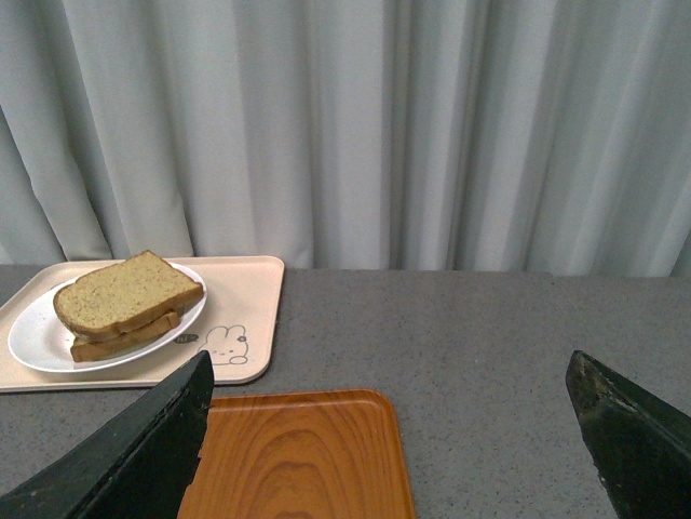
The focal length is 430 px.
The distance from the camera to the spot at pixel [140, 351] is 49 cm.
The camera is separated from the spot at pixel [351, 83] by 56 cm.
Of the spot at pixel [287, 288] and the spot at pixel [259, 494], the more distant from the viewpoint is the spot at pixel [287, 288].
